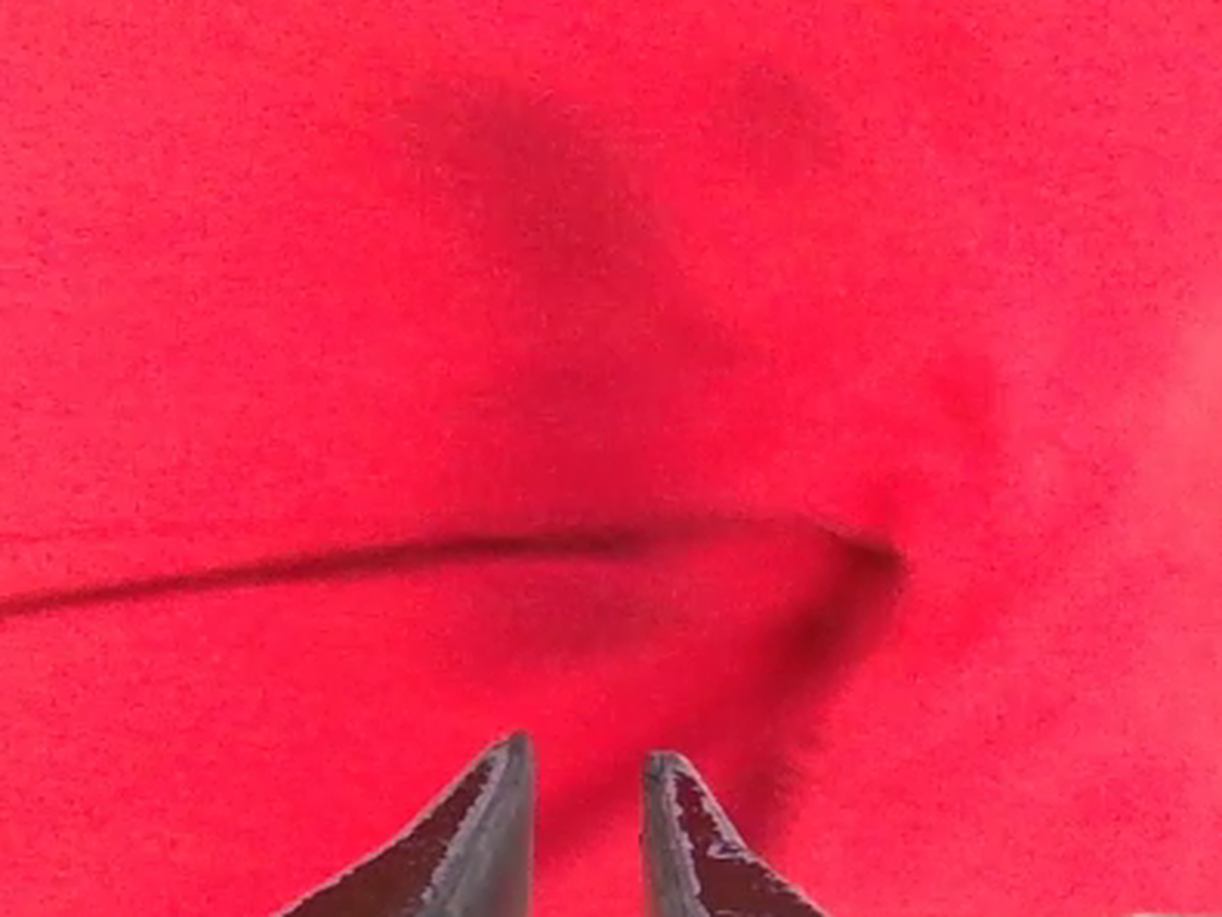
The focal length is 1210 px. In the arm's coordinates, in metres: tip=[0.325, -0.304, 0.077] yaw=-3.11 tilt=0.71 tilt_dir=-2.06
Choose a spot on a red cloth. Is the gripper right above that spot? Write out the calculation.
Red cloth: at (1059, 313)
Where the gripper would land: (459, 644)
Gap right in the picture ~ 0.113 m
Gap up in the picture ~ 0.054 m
Picture right, in the arm's axes = (cos(yaw), sin(yaw)) = (cos(-3.11), sin(-3.11)) = (-1.000, -0.032)
Picture up, in the arm's axes = (-sin(yaw), cos(yaw)) = (0.032, -1.000)
Move = gap right * picture right + gap up * picture up = 0.113 * (-1.000, -0.032) + 0.054 * (0.032, -1.000) = (-0.111, -0.058) m
Goal = tip + move = (0.325, -0.304) + (-0.111, -0.058) = (0.214, -0.362) m
Length of the move = sqrt((-0.111)**2 + (-0.058)**2) = 0.125 m
Lined up (within 0.02 m)? 0.125 >= 0.02, so no
